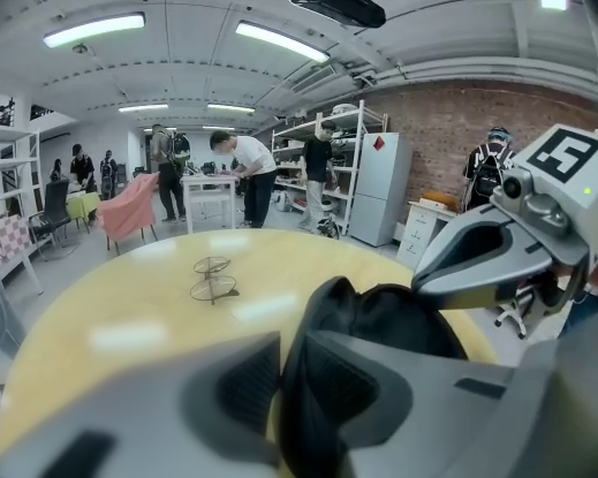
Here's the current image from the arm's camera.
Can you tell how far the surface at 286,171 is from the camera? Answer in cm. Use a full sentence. Seen from the camera, the surface at 286,171 lies at a depth of 459 cm.
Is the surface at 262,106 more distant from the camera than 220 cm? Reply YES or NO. YES
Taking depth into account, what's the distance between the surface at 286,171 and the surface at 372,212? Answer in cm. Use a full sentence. A string stretched from the surface at 286,171 to the surface at 372,212 would measure 309 cm.
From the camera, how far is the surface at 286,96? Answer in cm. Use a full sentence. The distance from the camera to the surface at 286,96 comes out to 374 cm.
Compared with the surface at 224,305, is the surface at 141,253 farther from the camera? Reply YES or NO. YES
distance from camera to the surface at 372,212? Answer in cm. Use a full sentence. The z-distance from the camera to the surface at 372,212 is 224 cm.
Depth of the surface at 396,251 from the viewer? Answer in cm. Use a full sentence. The surface at 396,251 is at a depth of 227 cm.
